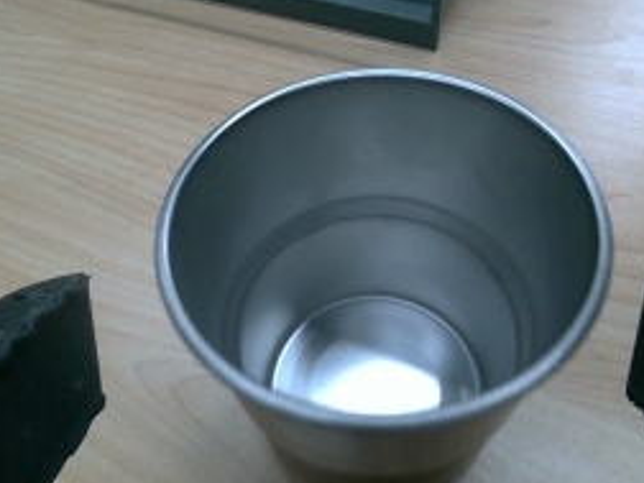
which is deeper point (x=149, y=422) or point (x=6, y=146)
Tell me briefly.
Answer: Looks like point (x=6, y=146).
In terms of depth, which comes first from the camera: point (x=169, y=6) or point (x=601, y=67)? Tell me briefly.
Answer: Point (x=601, y=67), by the look of it.
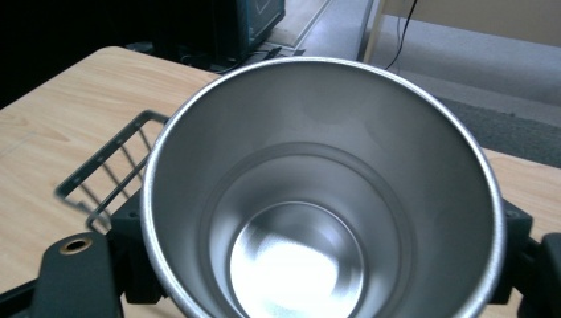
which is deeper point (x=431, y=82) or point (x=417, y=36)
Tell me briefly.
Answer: Looks like point (x=417, y=36).
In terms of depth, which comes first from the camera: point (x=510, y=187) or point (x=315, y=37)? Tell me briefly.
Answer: Point (x=510, y=187), by the look of it.
